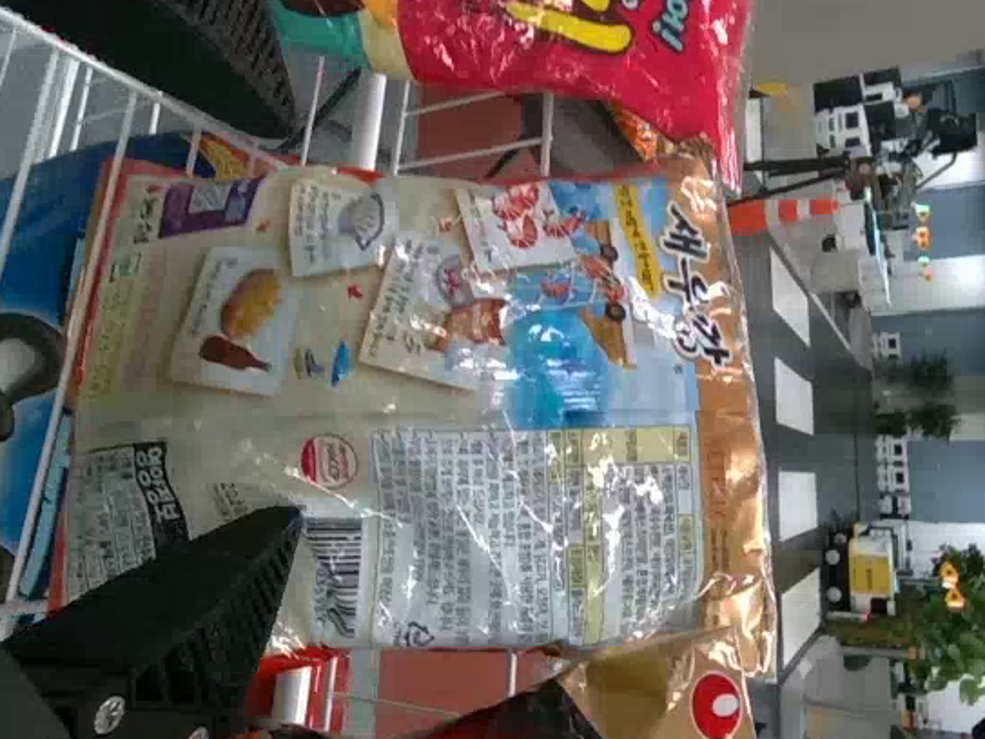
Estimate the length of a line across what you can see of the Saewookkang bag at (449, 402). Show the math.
Real span ≈ 19.0 cm
Edges: (80, 387), (754, 415)
Apparent span = √((754 - 80)² + (415 - 387)²) = 675 px
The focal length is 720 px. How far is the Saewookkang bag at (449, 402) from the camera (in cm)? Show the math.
Depth = focal length × real span / apparent span = 720 × 19.0 / 675 = 20.3 cm
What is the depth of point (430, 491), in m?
0.189
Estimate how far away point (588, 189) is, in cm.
22.5
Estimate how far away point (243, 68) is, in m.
0.143
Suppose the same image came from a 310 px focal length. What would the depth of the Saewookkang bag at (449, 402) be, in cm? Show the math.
Depth = focal length × real span / apparent span = 310 × 19.0 / 675 = 8.7 cm
